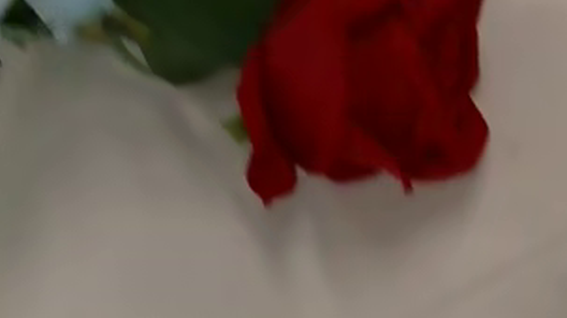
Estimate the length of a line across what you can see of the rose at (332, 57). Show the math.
True size ≈ 6.8 cm
Edge pixels: (247, 57), (476, 57)
Apparent size = 476 − 247 = 229 px
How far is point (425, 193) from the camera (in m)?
0.232
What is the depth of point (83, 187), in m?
0.291
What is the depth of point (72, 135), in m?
0.300
